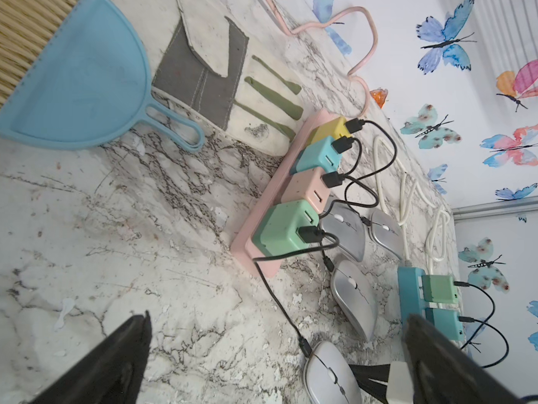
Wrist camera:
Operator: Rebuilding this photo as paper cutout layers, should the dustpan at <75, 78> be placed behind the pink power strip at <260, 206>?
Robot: no
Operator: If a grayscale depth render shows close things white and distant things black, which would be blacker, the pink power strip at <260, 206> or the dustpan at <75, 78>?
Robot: the pink power strip
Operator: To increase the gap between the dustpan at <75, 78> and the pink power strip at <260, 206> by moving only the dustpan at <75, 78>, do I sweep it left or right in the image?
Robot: left
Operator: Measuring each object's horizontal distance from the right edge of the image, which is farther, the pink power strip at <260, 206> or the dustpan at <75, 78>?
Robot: the dustpan
